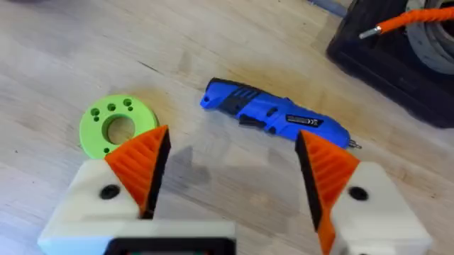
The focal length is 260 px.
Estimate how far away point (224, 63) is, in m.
0.378
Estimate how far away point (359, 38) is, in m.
0.356
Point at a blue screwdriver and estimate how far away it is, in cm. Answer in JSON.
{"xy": [275, 115], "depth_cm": 33.1}
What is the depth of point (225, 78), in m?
0.374
